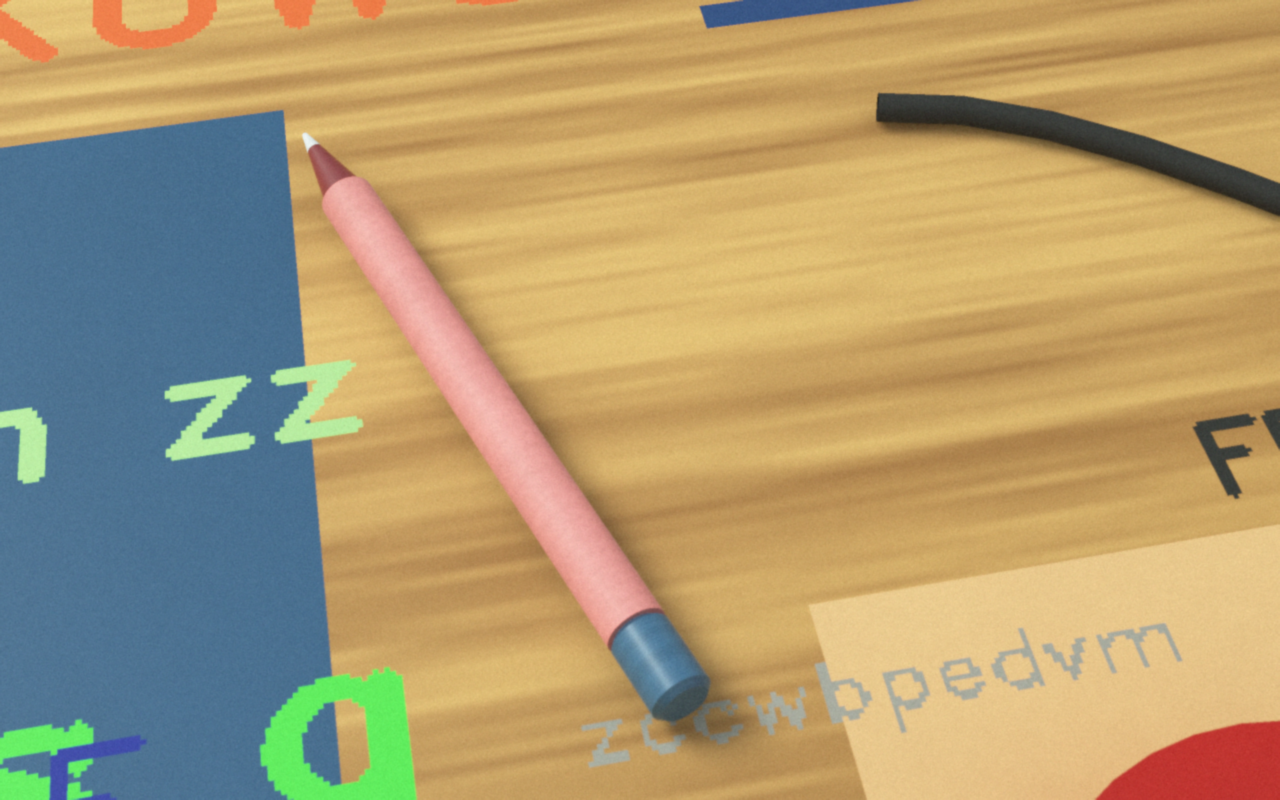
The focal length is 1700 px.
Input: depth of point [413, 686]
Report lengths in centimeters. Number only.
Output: 22.5
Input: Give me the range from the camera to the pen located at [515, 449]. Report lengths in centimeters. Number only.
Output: 23.9
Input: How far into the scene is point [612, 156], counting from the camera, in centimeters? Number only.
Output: 29.1
